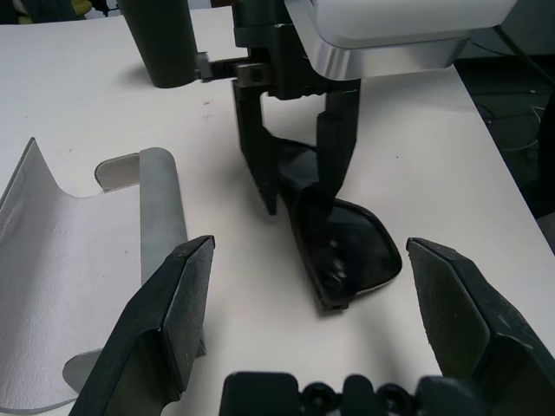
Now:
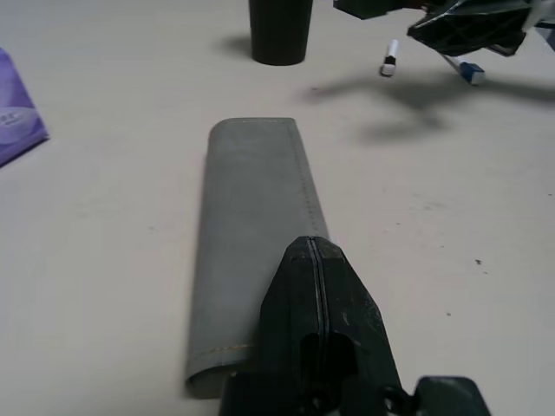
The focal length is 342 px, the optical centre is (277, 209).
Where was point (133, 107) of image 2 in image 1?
hidden
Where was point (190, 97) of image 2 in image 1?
[92, 137]
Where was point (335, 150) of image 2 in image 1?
[216, 159]
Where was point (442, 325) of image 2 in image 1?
[285, 290]
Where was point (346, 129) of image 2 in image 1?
[229, 136]
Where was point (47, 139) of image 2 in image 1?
out of view
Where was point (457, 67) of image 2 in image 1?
hidden
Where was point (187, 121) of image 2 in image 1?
[88, 162]
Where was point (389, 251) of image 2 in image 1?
[251, 239]
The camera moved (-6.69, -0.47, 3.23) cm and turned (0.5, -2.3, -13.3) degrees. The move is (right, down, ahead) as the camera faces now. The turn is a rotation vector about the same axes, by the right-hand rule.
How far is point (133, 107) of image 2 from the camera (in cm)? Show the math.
In image 1: hidden, so can't triangulate
Depth by eye ≈ 27.9 cm
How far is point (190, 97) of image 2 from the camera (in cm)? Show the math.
In image 1: (92, 137)
Lens distortion: small
Without the rotation = (92, 137) rotated by (-0.5, 2.3, 13.3) degrees = (130, 103)
Shift in x = 130 - 190 = -60 px
Pixels from centre = 130 - 277 = -147 px
Depth = (focal length * move right - pixels from centre * move ahead) / shift = (342 * (-6.69) - (-147) * 3.23) / (-60) = (-2287.98 - (-474.81)) / (-60) = -1813.17 / (-60) = 30.2 cm
